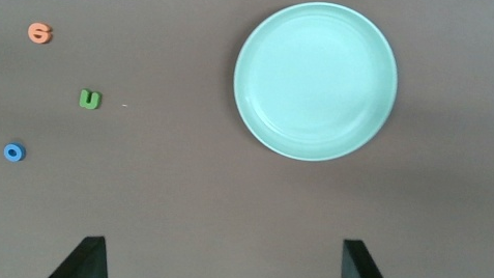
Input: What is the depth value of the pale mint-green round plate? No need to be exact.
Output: 51 centimeters
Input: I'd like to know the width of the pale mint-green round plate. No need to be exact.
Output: 20 centimeters
